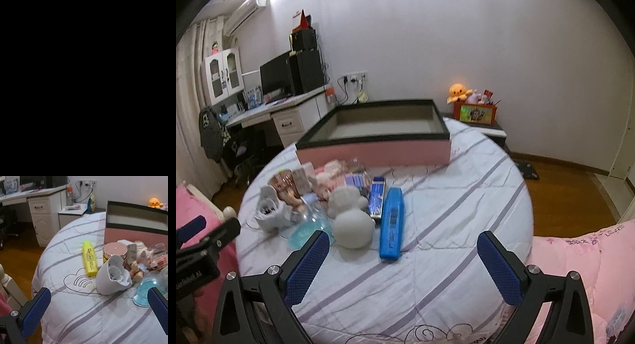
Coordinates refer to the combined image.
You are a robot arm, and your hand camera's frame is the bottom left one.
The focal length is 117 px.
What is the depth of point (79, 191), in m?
1.403
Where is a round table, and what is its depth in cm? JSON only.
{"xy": [101, 328], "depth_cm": 14.0}
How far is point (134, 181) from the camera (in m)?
1.196
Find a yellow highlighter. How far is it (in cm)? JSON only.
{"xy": [90, 258], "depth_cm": 23.7}
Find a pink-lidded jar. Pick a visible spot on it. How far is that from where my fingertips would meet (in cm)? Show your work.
Where the fingertips would meet: at (97, 284), depth ~ 13.1 cm
Pink-lidded jar: at (115, 248), depth ~ 20.8 cm
Ahead = object depth - fingertip depth = 20.8 - 13.1 = 7.7 cm
Right of the fingertips ~ 3.1 cm
Down from the fingertips ~ -4.5 cm
Total distance = sqrt(ahead**2 + right**2 + down**2) = sqrt(7.7**2 + 3.1**2 + (-4.5)**2) = 9.4 cm
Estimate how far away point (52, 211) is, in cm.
113.8
